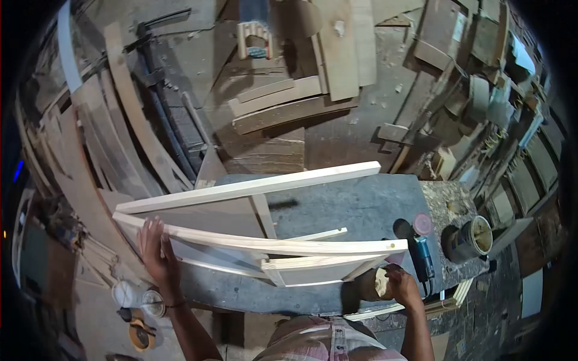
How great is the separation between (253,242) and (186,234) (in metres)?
0.132

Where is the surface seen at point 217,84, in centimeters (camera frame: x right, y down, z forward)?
(-30.8, -43.1, 69.7)

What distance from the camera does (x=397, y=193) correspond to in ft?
2.586

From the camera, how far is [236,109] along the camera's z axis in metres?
0.673

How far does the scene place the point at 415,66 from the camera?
0.562 meters

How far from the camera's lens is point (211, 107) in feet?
2.634

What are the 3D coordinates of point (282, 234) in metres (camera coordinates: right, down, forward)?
(-0.024, 0.202, 0.723)

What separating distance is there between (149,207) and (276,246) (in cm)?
32.3

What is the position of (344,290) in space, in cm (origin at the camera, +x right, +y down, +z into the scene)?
(20.9, 40.6, 60.1)

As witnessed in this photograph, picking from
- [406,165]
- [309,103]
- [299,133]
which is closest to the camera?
[309,103]

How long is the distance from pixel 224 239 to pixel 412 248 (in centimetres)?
71.0

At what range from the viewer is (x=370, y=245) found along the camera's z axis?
0.960 feet

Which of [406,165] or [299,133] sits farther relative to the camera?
[406,165]

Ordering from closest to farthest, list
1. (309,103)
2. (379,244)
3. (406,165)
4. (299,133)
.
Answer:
(379,244) < (309,103) < (299,133) < (406,165)

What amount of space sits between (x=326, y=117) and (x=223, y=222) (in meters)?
0.649

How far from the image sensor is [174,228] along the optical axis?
0.308 m

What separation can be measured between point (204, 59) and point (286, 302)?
0.980 metres

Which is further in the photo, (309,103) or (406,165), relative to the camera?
(406,165)

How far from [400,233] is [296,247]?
1.940 feet

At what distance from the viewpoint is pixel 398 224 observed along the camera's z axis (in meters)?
0.695

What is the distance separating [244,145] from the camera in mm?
1059

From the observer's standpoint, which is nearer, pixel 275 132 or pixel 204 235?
pixel 204 235

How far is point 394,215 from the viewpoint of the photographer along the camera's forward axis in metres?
0.724
